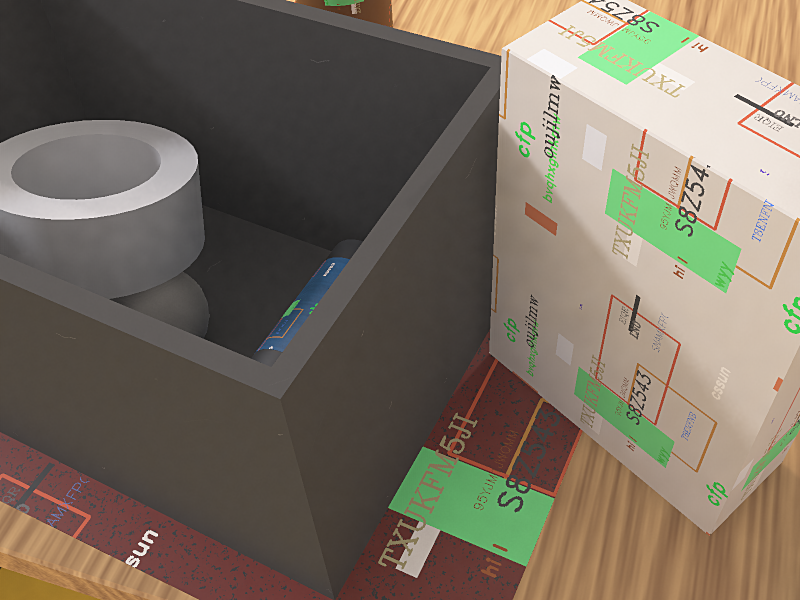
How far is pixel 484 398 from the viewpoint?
1.630 feet

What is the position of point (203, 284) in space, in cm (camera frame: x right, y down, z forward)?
(-11.9, -0.9, 55.6)

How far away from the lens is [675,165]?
322 millimetres

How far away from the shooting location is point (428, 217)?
0.369 meters

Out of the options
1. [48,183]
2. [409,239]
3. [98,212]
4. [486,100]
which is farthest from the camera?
[48,183]

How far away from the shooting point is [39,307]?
13.43 inches

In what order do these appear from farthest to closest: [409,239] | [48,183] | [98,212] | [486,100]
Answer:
[48,183], [98,212], [486,100], [409,239]

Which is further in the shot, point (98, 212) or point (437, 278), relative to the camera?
point (98, 212)

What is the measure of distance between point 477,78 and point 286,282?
196 mm

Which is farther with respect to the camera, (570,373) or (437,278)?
(570,373)

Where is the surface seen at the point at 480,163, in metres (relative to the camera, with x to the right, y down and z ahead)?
(0.036, -0.061, 0.408)

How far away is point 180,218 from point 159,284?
0.037 meters

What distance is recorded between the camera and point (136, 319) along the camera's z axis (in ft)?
1.061

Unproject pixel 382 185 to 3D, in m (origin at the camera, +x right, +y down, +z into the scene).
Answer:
(-0.010, -0.063, 0.500)

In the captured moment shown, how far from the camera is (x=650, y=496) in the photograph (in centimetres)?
45.6

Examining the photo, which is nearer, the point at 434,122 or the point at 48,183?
the point at 434,122

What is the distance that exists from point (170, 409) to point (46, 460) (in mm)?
172

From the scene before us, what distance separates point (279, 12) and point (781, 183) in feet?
0.830

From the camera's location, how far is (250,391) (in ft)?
1.002

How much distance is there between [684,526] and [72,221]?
330 millimetres

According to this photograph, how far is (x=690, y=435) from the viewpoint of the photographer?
405 millimetres

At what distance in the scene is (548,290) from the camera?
43.1cm

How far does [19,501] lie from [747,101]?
1.286 feet
